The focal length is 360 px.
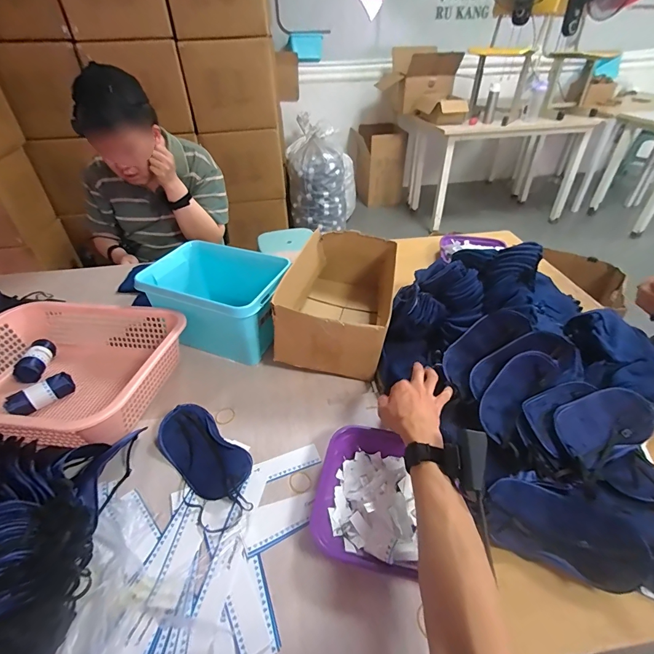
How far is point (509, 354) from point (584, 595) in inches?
12.60

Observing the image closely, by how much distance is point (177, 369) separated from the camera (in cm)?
72.8

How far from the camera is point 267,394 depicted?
67.6cm

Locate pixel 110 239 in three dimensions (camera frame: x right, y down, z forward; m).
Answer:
(-0.784, -0.318, 1.314)

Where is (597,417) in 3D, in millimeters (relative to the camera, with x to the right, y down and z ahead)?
(416, 139, 557)

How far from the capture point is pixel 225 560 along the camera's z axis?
45.7 centimetres

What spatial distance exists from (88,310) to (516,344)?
0.829m

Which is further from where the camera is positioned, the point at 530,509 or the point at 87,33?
the point at 87,33

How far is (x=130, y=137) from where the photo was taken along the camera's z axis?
934 mm

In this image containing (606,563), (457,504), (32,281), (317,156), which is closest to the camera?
(457,504)

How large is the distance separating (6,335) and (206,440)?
49.8 centimetres

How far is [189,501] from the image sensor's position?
1.683 feet

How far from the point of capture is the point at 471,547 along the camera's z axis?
1.115 ft

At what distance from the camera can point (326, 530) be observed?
461 mm

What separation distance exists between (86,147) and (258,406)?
2.355m

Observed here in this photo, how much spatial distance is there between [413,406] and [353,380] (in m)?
0.208

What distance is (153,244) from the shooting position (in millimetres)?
1279

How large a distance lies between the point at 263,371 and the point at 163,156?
2.386 ft

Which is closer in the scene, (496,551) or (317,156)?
(496,551)

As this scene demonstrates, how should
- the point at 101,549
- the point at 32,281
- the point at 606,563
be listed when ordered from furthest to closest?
the point at 32,281 > the point at 101,549 > the point at 606,563

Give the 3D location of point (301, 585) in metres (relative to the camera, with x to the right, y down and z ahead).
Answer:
(-0.031, 0.313, 0.439)

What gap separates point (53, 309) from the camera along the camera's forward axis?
2.533 feet

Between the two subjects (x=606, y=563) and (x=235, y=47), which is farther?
(x=235, y=47)
